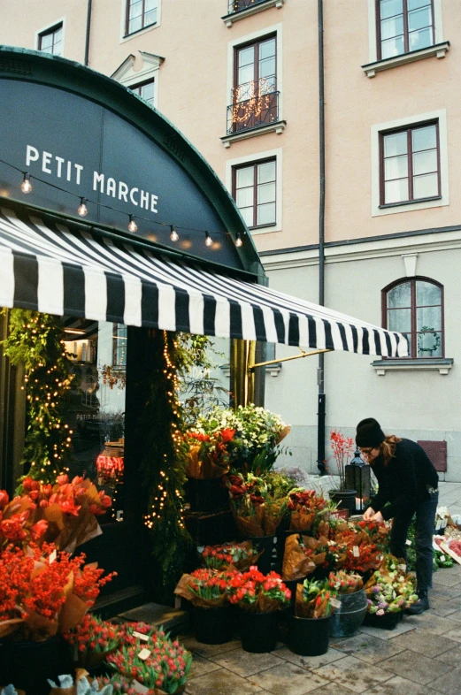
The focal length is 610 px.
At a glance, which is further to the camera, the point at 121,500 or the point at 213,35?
the point at 213,35

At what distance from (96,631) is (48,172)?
3.02 metres

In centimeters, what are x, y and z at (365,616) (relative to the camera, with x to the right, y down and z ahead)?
(106, 212, 483)

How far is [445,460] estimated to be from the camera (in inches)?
463

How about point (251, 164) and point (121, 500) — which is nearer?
point (121, 500)

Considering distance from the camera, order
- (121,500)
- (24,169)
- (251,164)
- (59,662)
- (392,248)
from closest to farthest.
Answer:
1. (59,662)
2. (24,169)
3. (121,500)
4. (392,248)
5. (251,164)

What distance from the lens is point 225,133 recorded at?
15109mm

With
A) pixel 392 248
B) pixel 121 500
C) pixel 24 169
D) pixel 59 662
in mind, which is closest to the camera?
pixel 59 662

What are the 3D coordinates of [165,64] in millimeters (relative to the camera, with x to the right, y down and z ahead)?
(-1729, -7463, 16234)

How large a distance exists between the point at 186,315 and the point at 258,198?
11.7m

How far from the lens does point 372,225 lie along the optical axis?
42.5 ft

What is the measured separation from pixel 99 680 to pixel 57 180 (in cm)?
322

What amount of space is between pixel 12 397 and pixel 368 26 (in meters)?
12.4

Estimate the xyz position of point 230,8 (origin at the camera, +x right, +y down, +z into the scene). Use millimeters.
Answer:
(0, -8450, 15312)

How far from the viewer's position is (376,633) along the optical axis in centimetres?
469

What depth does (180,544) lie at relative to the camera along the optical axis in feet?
16.5

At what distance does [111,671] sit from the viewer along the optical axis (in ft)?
10.7

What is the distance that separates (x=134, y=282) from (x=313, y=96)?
39.9ft

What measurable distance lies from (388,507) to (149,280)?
10.0 feet

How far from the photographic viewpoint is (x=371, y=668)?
4.07 meters

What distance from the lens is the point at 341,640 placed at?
4551 millimetres

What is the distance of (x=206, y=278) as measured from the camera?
501 centimetres

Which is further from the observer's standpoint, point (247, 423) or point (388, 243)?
point (388, 243)
